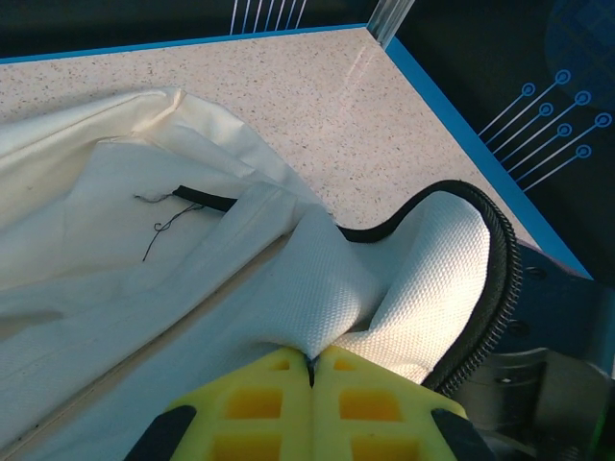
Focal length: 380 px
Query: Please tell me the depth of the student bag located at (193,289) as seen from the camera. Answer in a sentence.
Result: The z-distance from the camera to the student bag located at (193,289) is 27.4 centimeters.
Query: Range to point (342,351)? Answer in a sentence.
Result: From the viewpoint of this photo, point (342,351) is 8.5 centimeters away.
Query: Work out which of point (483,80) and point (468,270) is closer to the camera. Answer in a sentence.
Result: Between point (483,80) and point (468,270), the one that comes first in depth is point (468,270).
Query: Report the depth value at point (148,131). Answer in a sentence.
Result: Looking through the camera, point (148,131) is about 35.9 centimeters away.
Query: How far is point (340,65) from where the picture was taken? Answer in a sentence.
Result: In camera coordinates, point (340,65) has a depth of 54.0 centimeters.
